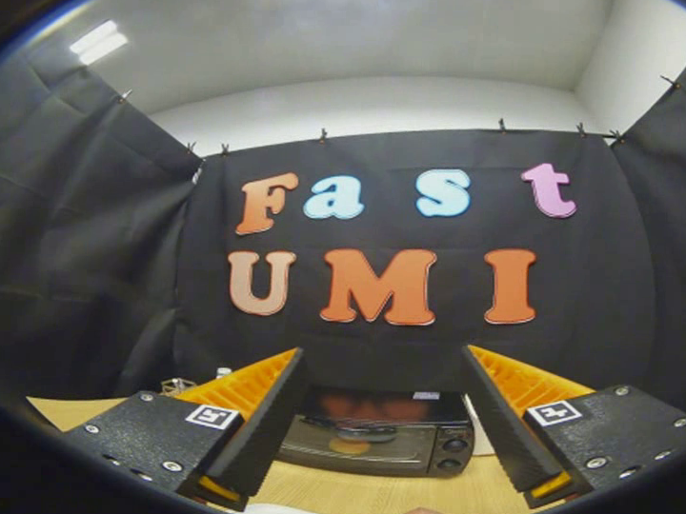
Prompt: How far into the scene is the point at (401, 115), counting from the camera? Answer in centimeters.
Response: 192.6 centimeters.

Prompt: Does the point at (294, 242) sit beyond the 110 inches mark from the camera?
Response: no

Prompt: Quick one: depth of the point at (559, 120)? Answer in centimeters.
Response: It's roughly 171.6 centimeters from the lens.

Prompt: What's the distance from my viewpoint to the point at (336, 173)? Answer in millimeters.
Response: 1182 millimeters.

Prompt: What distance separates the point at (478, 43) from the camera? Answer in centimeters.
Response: I'd estimate 159.0 centimeters.

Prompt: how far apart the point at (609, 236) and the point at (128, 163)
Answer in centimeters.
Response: About 189.5 centimeters.

